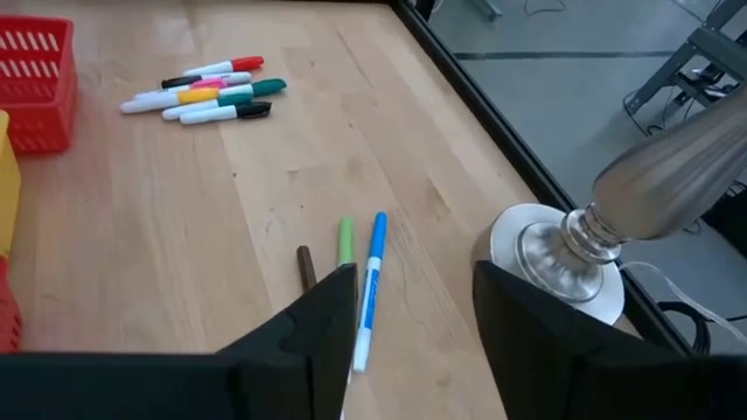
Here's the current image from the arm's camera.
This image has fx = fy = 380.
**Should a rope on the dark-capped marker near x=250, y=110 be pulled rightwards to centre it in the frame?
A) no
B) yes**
B

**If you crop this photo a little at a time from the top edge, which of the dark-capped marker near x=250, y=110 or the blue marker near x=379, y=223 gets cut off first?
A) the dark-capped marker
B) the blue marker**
A

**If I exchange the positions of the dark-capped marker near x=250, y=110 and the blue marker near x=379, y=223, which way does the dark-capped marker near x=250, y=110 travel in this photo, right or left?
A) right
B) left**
A

